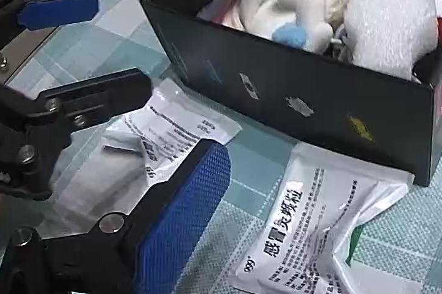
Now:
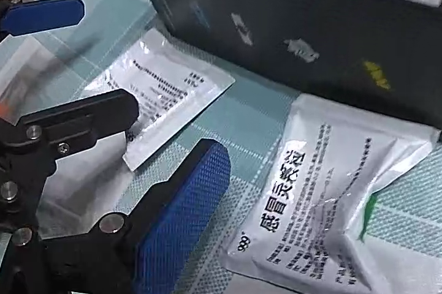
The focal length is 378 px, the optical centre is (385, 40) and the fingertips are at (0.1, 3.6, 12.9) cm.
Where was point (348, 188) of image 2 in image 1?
[337, 221]
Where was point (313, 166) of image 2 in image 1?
[309, 203]
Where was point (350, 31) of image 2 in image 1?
[338, 94]
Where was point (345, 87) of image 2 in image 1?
[336, 138]
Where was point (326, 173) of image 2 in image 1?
[319, 208]
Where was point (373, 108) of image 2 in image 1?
[359, 156]
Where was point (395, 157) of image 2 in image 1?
[376, 196]
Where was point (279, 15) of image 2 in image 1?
[281, 78]
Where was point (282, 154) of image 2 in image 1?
[283, 192]
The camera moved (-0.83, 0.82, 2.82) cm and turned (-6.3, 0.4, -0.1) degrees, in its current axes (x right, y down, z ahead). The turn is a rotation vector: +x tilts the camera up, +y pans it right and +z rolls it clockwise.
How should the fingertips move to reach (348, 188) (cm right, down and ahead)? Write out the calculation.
Match in image 1: (337, 221)
Lens distortion: too large to triangulate
Estimated depth ≈ 12.8 cm
Right of the camera ≈ -1.3 cm
Down from the camera ≈ 5.3 cm
Offset = (right, down, depth) - fingertips = (-1.3, 5.3, 12.8) - (0.1, 3.6, 12.9) = (-1.4, 1.7, -0.1) cm
Between the fingers? maybe
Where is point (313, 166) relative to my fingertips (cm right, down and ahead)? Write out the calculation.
Match in image 1: (309, 203)
Lens distortion: too large to triangulate
Estimated depth ≈ 14.2 cm
Right of the camera ≈ -2.8 cm
Down from the camera ≈ 5.0 cm
Offset = (right, down, depth) - fingertips = (-2.8, 5.0, 14.2) - (0.1, 3.6, 12.9) = (-2.9, 1.4, 1.3) cm
Between the fingers? maybe
